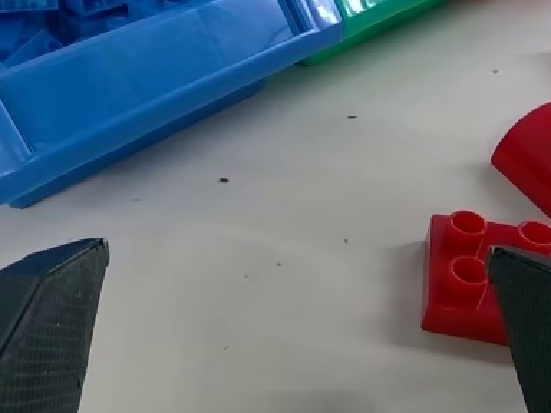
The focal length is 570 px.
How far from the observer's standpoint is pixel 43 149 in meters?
0.132

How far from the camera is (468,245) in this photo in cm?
13.6

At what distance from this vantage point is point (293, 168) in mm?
179

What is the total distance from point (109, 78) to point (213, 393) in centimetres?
8.2

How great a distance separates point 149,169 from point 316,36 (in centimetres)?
6.7

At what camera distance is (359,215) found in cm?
16.1

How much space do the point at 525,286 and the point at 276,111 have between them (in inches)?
5.09

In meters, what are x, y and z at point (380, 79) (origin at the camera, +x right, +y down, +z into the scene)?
(0.041, -0.049, 0.222)

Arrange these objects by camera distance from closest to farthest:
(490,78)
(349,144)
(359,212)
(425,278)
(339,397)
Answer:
(339,397) < (425,278) < (359,212) < (349,144) < (490,78)

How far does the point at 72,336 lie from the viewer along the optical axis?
0.082 meters

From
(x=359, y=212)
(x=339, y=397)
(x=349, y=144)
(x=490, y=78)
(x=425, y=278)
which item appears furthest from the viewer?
(x=490, y=78)

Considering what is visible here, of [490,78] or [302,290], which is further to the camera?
[490,78]

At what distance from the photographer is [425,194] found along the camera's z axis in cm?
16.9

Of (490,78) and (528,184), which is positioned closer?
(528,184)

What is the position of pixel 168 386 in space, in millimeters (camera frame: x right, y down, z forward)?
(-23, 39, 119)

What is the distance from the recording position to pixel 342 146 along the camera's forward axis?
0.615ft

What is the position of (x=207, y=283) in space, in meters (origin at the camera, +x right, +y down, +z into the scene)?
(-0.017, 0.019, 0.142)

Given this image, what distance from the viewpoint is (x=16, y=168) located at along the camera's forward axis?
12.8 cm

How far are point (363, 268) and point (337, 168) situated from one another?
0.142 feet

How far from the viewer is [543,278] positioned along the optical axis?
86 mm

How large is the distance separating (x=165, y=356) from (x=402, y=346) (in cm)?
5.4

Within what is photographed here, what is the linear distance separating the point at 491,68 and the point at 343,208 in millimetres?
108

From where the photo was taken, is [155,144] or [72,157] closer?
[72,157]
